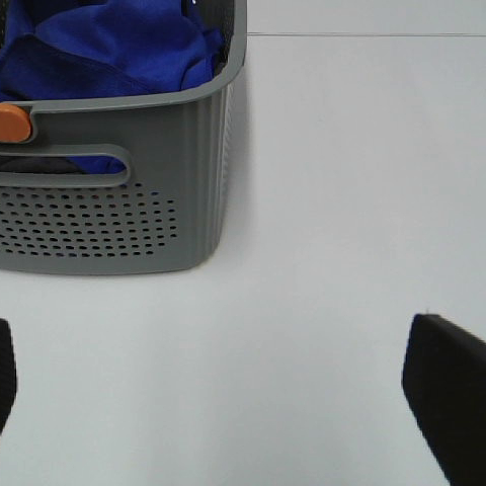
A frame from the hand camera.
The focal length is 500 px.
gripper tip distance to the grey perforated basket @ (81, 217):
25.7 centimeters
